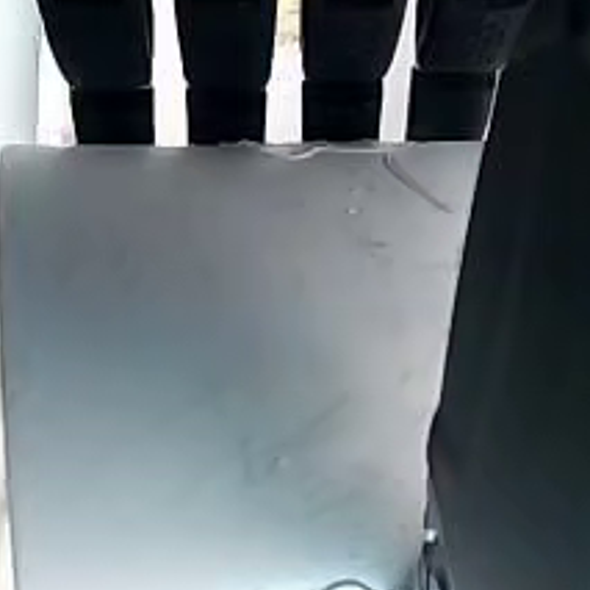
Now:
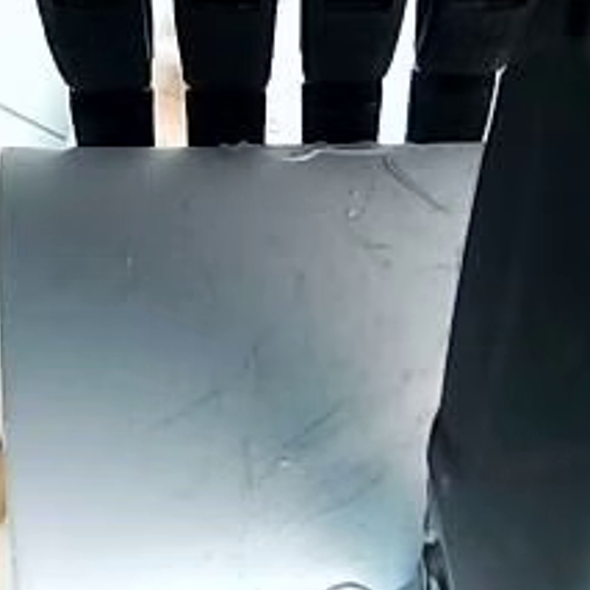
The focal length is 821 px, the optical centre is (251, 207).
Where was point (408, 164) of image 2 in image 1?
moved
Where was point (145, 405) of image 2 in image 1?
moved
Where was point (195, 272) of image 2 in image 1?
moved
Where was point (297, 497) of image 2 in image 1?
moved
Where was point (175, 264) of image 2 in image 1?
moved
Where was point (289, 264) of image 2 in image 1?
moved
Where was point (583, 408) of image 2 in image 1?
on the gripper
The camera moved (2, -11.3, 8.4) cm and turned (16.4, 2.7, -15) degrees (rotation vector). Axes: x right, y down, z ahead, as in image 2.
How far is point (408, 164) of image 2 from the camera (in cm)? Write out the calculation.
Match in image 1: it moved, so can't triangulate
Estimated depth ≈ 10.1 cm
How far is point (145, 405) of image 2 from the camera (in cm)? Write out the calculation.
Match in image 1: it moved, so can't triangulate
Estimated depth ≈ 8.9 cm
